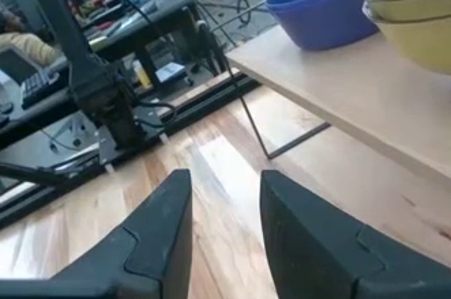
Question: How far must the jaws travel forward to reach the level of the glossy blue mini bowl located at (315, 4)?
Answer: ~25.8 centimetres

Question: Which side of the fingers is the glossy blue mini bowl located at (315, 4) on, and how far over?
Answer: 9.4 centimetres right

